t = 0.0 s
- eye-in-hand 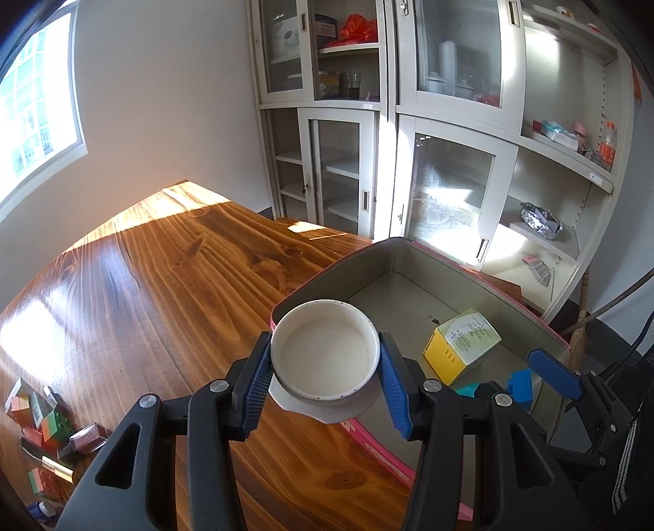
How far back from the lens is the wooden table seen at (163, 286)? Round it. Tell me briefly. About 31 centimeters.
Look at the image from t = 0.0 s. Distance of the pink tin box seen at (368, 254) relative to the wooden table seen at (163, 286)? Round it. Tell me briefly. 29 centimeters
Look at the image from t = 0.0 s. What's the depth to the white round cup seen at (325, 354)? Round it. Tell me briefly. Depth: 11 centimeters.
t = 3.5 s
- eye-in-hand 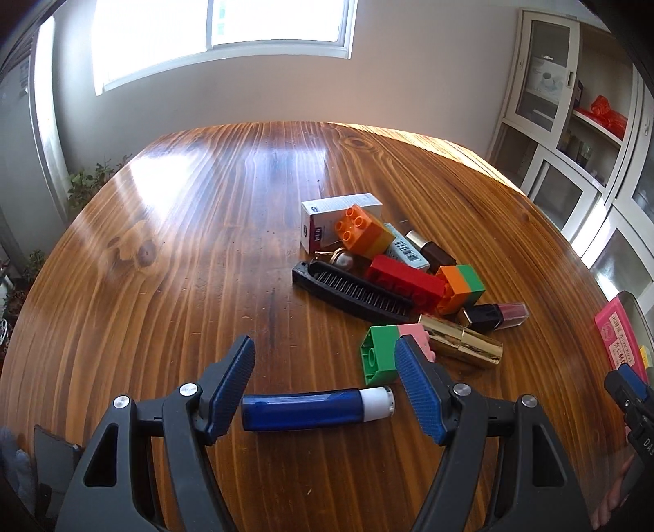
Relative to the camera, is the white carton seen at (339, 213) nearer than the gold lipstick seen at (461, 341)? No
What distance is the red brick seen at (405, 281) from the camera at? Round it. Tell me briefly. Estimated at 19 centimeters.
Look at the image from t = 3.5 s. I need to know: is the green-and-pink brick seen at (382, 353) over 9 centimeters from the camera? Yes
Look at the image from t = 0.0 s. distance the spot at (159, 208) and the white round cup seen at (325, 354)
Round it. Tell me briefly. Looks like 63 centimeters.
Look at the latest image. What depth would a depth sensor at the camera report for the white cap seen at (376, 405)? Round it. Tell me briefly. Somewhere near 13 centimeters.
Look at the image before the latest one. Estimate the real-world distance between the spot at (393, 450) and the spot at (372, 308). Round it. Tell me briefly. Roughly 15 centimeters in a straight line.
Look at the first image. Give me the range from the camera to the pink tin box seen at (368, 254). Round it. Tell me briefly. Looks like 27 centimeters.
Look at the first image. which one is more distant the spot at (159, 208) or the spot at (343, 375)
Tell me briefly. The spot at (159, 208), I'd say.
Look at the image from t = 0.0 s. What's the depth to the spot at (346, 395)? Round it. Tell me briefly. About 9 centimeters from the camera.
